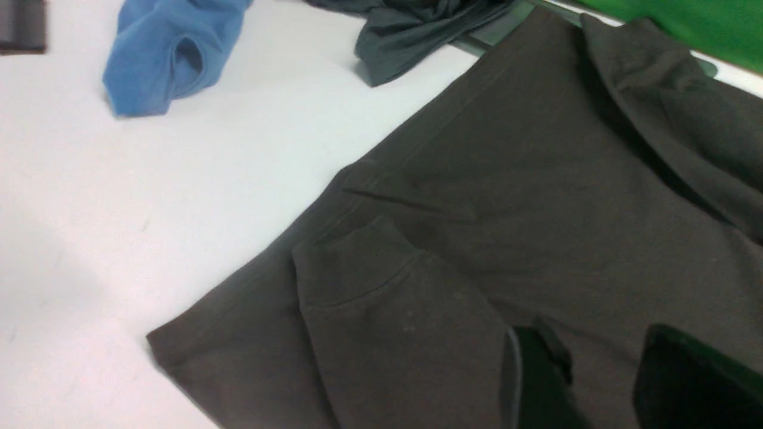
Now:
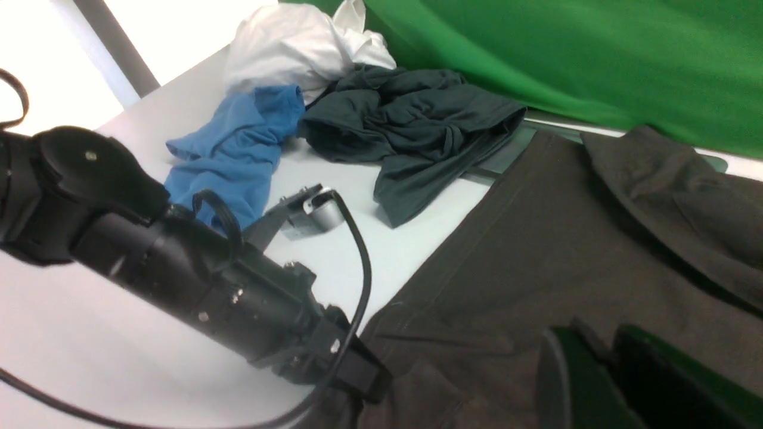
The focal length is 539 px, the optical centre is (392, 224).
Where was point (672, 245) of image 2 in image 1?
[649, 139]
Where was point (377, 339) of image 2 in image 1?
[344, 193]
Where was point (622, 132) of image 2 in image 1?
[621, 22]
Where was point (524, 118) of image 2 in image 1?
out of view
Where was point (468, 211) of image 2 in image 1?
[452, 79]
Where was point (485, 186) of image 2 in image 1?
[474, 56]
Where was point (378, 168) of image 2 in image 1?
[363, 20]
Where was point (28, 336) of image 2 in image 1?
out of view
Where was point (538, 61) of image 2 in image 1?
out of view
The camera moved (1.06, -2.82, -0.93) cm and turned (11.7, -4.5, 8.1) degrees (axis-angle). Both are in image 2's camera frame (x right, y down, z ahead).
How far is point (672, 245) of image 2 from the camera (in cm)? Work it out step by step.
In image 1: (649, 139)
Lens distortion: small
Without the rotation = (649, 139) rotated by (-11.7, 4.5, -8.1) degrees = (690, 209)
Disparity in y = 209 - 245 = -36 px
Pixels from centre = 209 - 224 = -15 px
Depth = (focal length · move down - pixels from centre · move ahead) / disparity = (539 · (-2.82) - (-15) · (-0.93)) / (-36) = (-1519.98 - 13.95) / (-36) = -1533.93 / (-36) = 42.6 cm
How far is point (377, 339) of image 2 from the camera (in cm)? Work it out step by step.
In image 1: (344, 193)
Lens distortion: small
Without the rotation = (344, 193) rotated by (-11.7, 4.5, -8.1) degrees = (390, 307)
Disparity in y = 307 - 339 = -32 px
Pixels from centre = 307 - 224 = 83 px
Depth = (focal length · move down - pixels from centre · move ahead) / disparity = (539 · (-2.82) - 83 · (-0.93)) / (-32) = (-1519.98 - (-77.19)) / (-32) = -1442.79 / (-32) = 45.1 cm
